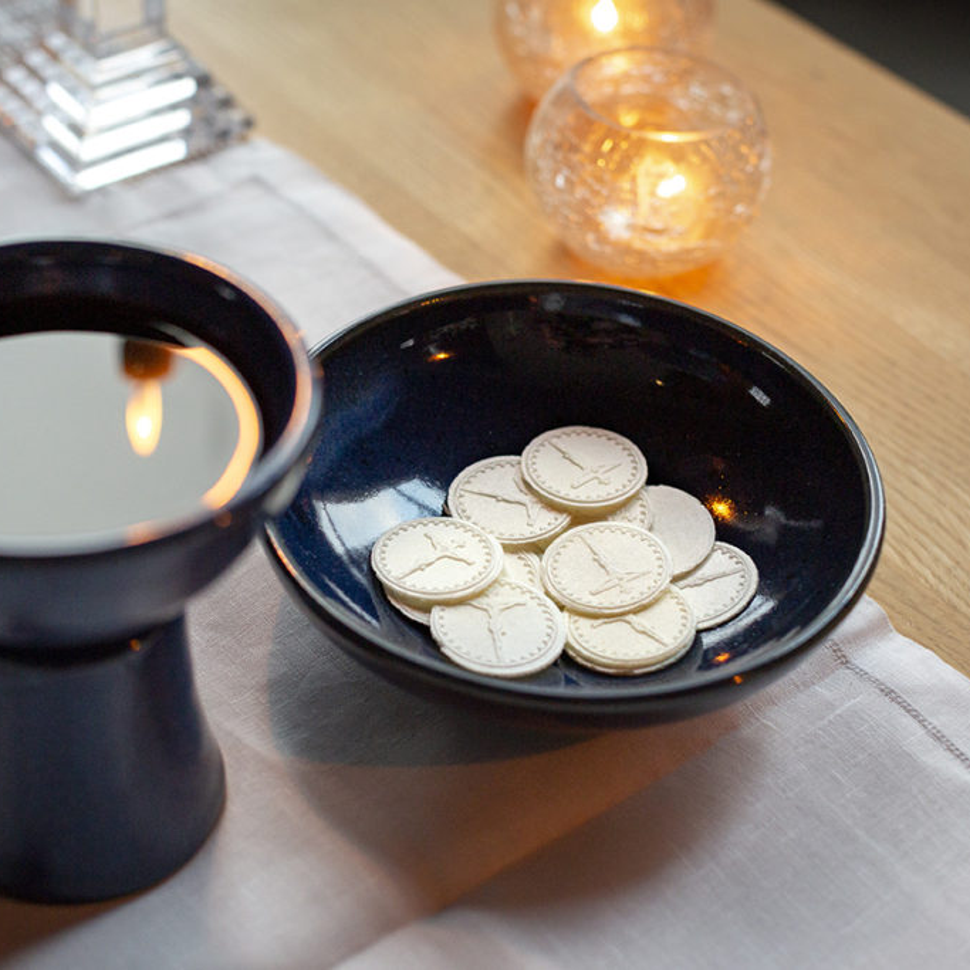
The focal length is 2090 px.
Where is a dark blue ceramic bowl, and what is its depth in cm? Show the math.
Location: (619, 385)
Endpoints: (314, 450), (882, 511)
Size in pixels = √((882 − 314)² + (511 − 450)²) = 571 px
Real size ≈ 14.0 cm
Distance = focal length × real size / size in pixels = 2090 × 14.0 / 571 = 51.2 cm
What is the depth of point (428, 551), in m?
0.486
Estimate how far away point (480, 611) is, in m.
0.473
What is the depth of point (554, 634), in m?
0.467
